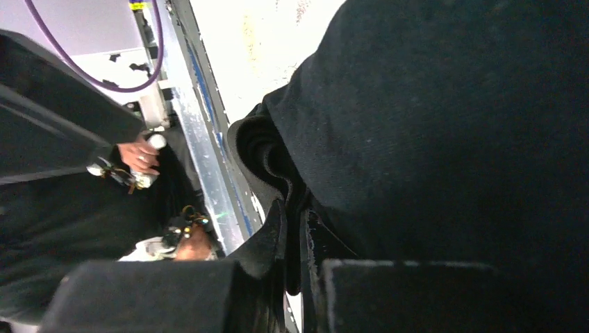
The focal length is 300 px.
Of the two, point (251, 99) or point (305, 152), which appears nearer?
point (305, 152)

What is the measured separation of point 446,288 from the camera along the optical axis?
0.103 feet

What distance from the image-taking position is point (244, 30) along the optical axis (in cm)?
17.1

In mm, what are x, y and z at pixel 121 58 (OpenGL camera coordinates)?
(-1034, 657, -1753)

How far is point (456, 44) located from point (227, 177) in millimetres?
320

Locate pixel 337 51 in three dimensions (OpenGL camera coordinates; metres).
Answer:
(0.012, 0.036, -0.091)

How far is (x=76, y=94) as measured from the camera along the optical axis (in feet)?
0.519

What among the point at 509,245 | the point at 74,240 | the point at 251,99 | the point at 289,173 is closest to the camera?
the point at 509,245

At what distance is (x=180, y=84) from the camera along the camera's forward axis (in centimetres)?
51.4

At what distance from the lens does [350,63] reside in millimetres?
88

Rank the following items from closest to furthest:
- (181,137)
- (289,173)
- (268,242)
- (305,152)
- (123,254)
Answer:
1. (268,242)
2. (305,152)
3. (289,173)
4. (123,254)
5. (181,137)

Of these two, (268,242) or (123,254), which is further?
(123,254)

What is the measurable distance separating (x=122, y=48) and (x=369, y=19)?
1970 mm

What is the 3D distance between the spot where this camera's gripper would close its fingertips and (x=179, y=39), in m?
0.316

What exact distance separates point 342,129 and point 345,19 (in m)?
0.033

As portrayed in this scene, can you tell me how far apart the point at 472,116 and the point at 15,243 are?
932 mm

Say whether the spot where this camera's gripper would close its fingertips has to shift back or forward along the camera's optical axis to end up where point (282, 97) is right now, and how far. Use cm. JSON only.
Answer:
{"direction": "back", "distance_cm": 2.2}

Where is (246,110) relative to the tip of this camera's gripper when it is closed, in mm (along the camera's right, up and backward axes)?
(-36, 61, -67)

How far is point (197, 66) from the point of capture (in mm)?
332

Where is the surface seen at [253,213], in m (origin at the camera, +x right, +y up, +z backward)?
(-0.044, -0.044, -0.303)

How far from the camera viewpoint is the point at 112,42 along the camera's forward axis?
5.230 feet

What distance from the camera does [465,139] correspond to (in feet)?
0.214

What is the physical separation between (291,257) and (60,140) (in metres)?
0.096

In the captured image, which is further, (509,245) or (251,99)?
(251,99)

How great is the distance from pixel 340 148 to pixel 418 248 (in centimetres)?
3.9

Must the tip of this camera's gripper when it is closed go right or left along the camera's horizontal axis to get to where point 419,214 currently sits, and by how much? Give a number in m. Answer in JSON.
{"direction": "right", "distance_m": 0.035}

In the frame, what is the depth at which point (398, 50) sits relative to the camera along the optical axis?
0.243ft
